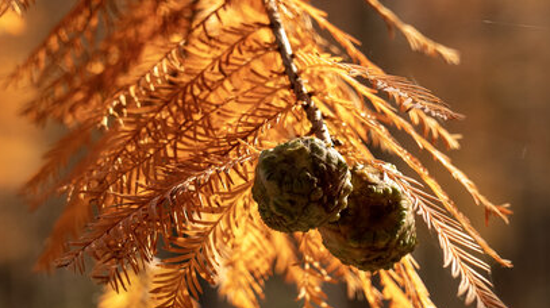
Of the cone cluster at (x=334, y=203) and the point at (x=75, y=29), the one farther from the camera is the point at (x=75, y=29).
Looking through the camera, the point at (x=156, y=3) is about 31 centimetres away.
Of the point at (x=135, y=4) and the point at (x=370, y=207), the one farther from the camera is the point at (x=135, y=4).
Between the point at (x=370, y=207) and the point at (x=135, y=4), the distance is 15 centimetres.
